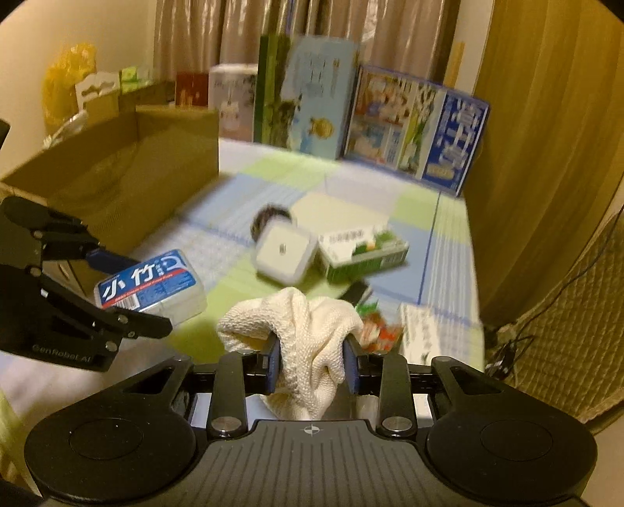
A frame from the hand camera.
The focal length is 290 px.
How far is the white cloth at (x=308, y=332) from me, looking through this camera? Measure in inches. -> 5.3 in.
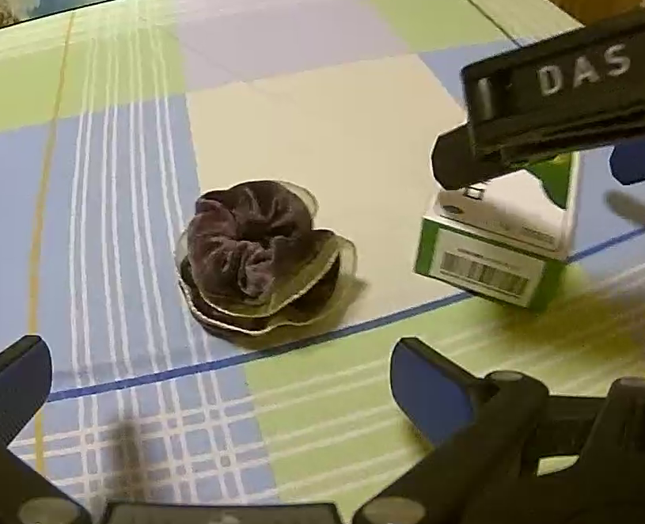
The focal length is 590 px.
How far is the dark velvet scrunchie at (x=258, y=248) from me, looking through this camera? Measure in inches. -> 7.7 in.
